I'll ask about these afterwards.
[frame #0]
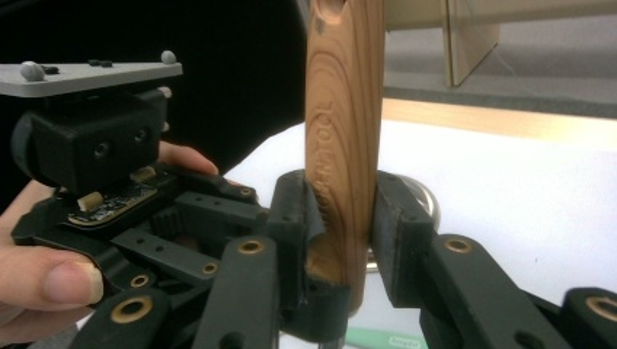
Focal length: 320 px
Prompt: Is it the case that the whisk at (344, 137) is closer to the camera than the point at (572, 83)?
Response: yes

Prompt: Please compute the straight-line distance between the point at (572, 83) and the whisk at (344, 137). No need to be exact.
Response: 176 cm

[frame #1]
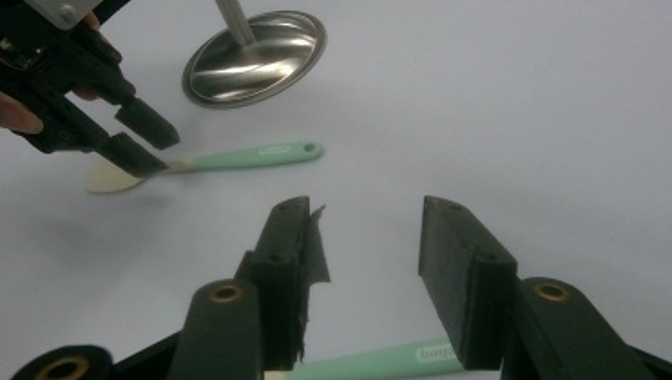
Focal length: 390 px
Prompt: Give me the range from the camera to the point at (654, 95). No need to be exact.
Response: 25 cm

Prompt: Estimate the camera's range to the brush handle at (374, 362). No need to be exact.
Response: 19 cm

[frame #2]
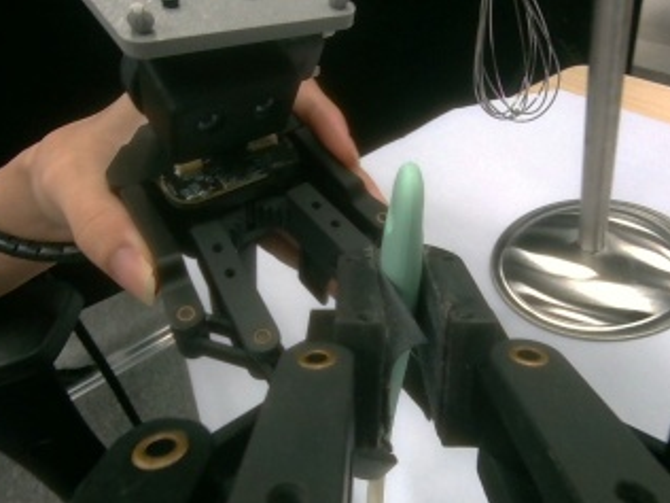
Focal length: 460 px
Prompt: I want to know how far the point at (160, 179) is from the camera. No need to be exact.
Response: 15 cm

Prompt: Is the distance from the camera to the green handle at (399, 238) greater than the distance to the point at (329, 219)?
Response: no

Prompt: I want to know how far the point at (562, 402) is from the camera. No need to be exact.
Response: 6 cm

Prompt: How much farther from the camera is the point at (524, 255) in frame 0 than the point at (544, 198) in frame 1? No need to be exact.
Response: 5 cm

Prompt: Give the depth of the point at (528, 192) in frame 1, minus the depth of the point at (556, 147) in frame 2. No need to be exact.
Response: -22 cm

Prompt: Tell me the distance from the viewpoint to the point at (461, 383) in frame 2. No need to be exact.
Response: 8 cm

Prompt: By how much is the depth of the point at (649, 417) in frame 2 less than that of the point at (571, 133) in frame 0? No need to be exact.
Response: 13 cm

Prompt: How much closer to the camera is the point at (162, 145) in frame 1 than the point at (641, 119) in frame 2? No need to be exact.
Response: 15 cm

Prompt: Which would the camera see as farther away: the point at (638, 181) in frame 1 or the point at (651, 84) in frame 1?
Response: the point at (651, 84) in frame 1

